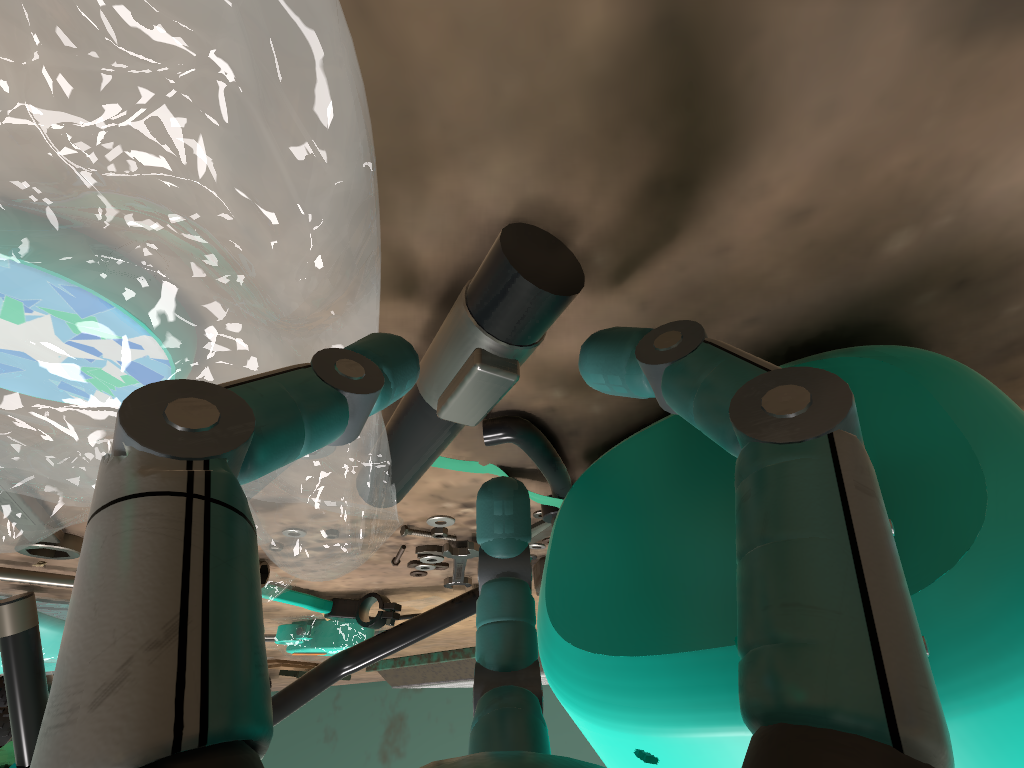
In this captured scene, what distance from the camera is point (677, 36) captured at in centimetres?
8.8

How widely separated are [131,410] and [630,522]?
0.499 feet

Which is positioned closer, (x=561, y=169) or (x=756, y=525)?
(x=756, y=525)

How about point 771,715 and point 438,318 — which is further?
point 438,318

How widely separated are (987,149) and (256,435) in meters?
0.177

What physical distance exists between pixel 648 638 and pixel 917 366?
112mm

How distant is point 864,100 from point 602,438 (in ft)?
0.508

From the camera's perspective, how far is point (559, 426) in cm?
20.9

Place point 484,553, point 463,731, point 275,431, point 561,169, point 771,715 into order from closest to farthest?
point 771,715
point 275,431
point 561,169
point 484,553
point 463,731

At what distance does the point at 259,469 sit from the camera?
0.078 m

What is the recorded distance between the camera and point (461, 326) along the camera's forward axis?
0.122 m

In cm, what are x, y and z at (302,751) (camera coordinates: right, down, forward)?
(-74.5, 130.7, 160.3)

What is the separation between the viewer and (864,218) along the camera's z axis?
0.411 feet

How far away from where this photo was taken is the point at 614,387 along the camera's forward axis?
4.57 inches

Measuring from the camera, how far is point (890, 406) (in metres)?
0.127

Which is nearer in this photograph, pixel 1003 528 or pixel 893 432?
pixel 1003 528

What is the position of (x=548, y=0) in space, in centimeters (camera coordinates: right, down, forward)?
(0.7, -7.0, 8.2)

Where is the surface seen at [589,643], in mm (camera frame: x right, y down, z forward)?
(25, 84, 146)

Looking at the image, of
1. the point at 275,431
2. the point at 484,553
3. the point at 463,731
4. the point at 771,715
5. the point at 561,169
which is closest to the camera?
the point at 771,715

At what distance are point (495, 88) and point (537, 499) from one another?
0.200m

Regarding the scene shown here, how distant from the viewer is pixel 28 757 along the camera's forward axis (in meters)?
0.351

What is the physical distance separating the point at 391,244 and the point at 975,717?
0.163 m

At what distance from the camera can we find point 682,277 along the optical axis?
139 millimetres
